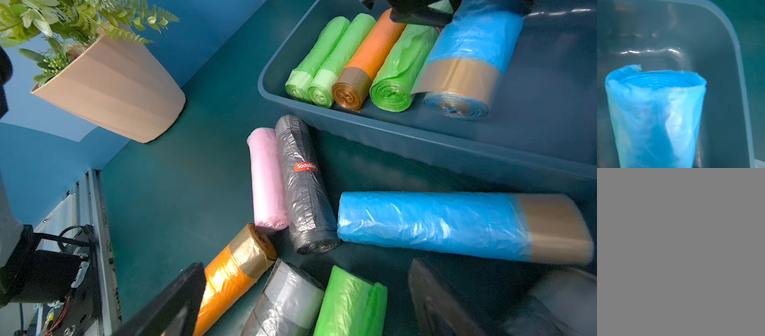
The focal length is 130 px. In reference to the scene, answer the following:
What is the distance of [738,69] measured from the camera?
0.13 meters

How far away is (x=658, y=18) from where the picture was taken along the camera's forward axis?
4.69 inches

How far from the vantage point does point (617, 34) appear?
0.12 metres

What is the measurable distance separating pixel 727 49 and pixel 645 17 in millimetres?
82

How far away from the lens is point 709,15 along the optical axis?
0.13 metres

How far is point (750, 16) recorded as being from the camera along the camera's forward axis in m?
0.28

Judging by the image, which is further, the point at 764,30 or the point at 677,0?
the point at 764,30

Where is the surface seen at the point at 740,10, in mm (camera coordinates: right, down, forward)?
(99, -120, 263)

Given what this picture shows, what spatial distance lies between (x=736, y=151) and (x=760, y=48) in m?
0.21

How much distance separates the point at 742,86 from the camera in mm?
135

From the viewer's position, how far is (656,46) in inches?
6.35

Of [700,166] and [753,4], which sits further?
[753,4]

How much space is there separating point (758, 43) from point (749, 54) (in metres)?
0.03

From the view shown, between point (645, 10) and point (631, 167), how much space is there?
0.347 ft

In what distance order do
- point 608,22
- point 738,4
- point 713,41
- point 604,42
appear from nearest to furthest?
point 608,22 → point 604,42 → point 713,41 → point 738,4

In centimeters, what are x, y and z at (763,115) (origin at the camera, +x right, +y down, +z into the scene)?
(15.3, 5.8, 28.5)

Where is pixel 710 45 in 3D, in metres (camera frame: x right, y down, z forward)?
(0.029, -0.038, 0.151)

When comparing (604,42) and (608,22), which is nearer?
(608,22)

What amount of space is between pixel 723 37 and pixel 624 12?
0.09m

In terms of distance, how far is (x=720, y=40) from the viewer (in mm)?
141

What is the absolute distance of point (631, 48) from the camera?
0.15 metres

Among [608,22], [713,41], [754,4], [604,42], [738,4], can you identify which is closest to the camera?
[608,22]

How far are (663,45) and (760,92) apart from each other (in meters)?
0.21
